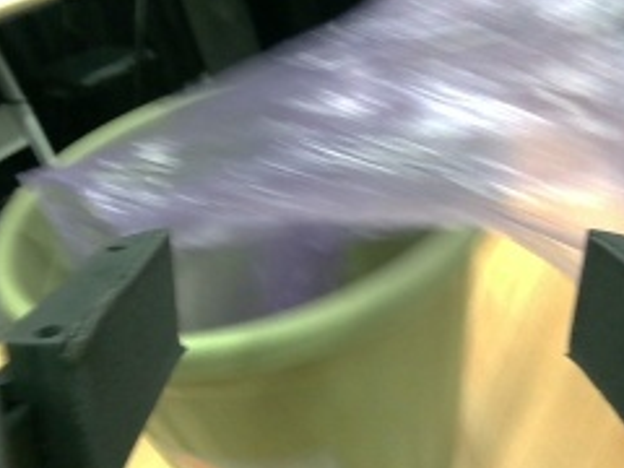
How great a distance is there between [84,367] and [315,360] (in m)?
0.12

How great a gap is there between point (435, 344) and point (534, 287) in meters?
0.24

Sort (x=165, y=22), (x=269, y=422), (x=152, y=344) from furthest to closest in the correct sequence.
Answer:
(x=165, y=22) > (x=269, y=422) > (x=152, y=344)

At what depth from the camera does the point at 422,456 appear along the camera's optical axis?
26.3cm

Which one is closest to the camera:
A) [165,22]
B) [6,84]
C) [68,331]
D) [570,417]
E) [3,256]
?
[68,331]

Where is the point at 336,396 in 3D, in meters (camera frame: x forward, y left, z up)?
(0.196, -0.009, -0.057)

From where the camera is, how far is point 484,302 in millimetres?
427

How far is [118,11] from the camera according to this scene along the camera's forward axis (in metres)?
2.10

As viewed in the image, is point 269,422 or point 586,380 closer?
point 269,422

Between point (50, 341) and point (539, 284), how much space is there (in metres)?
0.42

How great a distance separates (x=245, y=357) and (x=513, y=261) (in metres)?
0.35

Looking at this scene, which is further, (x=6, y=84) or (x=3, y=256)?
(x=6, y=84)

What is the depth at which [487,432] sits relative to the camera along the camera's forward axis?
0.34 meters

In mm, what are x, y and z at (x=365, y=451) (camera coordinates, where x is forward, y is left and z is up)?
(228, -22, -89)

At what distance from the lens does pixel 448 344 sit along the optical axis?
0.762 ft

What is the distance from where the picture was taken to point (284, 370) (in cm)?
17.6

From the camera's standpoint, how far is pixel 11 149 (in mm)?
1966

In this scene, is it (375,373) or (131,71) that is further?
(131,71)

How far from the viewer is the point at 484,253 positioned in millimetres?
475

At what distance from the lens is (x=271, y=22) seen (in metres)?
1.49

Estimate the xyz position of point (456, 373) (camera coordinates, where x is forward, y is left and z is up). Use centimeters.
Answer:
(25.7, -6.7, -6.5)

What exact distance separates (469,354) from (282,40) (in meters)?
1.28
